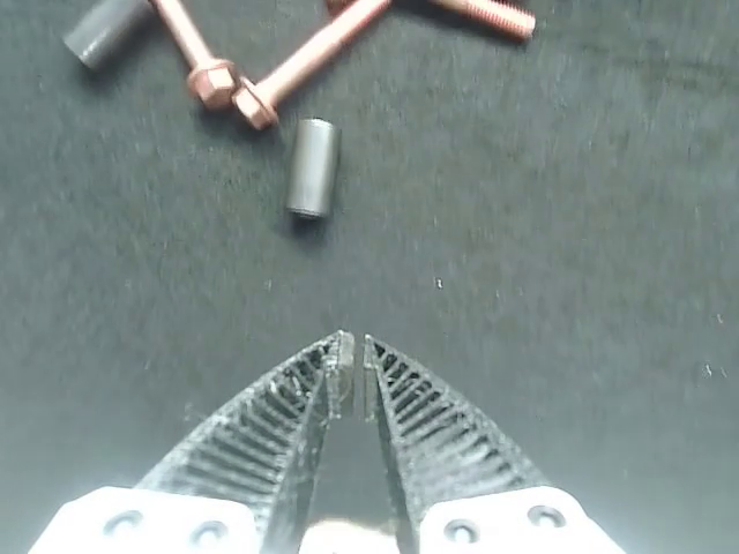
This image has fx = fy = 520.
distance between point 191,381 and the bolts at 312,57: 139 mm
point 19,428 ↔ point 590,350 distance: 232 mm
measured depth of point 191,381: 213 mm
